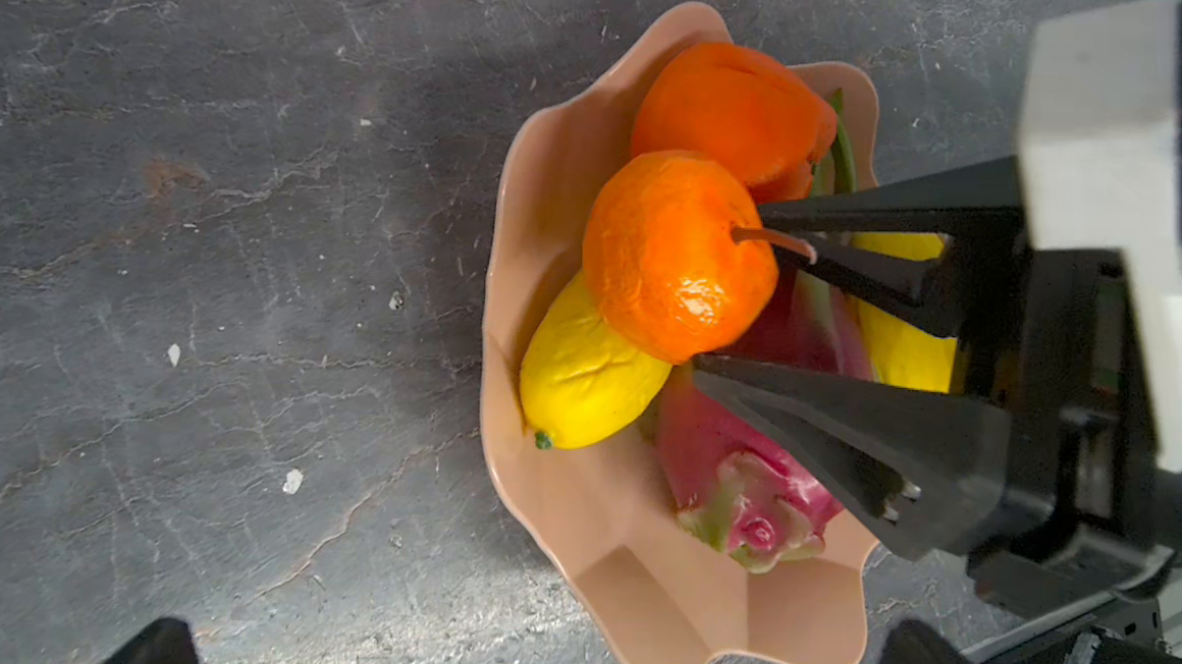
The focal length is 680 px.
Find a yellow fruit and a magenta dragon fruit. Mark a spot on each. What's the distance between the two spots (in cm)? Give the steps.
Yellow fruit: pixel (585, 382), depth ≈ 23.6 cm
Magenta dragon fruit: pixel (738, 476), depth ≈ 24.9 cm
Offset across the image ≈ 6.6 cm
Depth offset = 24.9 − 23.6 = 1.3 cm
Distance = √(offset across the image² + depth offset²) = √(6.6² + 1.3²) = 6.7 cm
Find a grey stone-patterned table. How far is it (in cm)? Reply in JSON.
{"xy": [19, 107], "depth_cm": 22.7}
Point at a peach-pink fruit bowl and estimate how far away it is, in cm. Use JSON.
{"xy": [664, 637], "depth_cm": 25.2}
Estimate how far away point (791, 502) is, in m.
0.25
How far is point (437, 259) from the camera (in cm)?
28.6
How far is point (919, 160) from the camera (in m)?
0.43
